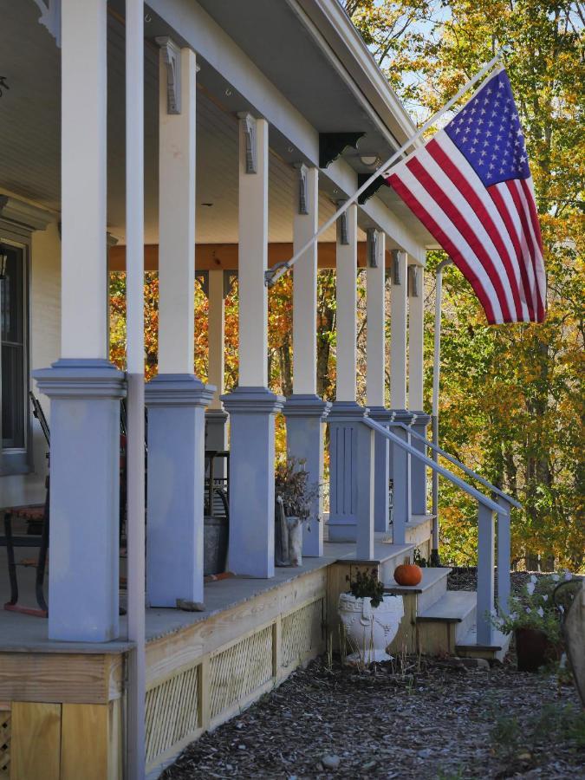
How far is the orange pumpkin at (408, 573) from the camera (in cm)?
799.2
